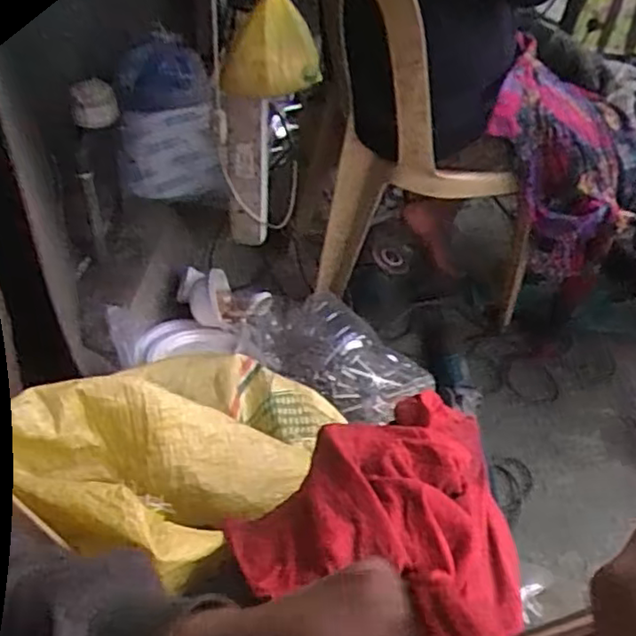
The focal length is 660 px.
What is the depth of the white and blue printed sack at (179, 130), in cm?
146.8
